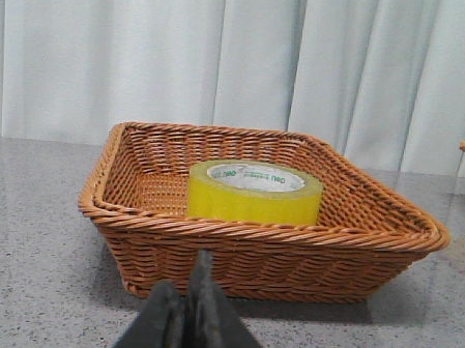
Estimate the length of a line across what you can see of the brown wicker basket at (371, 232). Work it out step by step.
Actual size ≈ 23.7 cm
Edges: (79, 207), (432, 219)
Size in the image = √((432 - 79)² + (219 - 207)²) = 353 px
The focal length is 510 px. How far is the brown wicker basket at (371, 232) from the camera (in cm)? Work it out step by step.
Distance from the camera = focal length · actual size / size in the image = 510 · 23.7 / 353 = 34.2 cm
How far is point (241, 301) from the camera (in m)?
0.350
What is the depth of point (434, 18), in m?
0.751
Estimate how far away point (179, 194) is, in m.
0.556
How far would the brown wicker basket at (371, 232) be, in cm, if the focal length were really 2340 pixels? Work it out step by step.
Distance from the camera = focal length · actual size / size in the image = 2340 · 23.7 / 353 = 157.1 cm
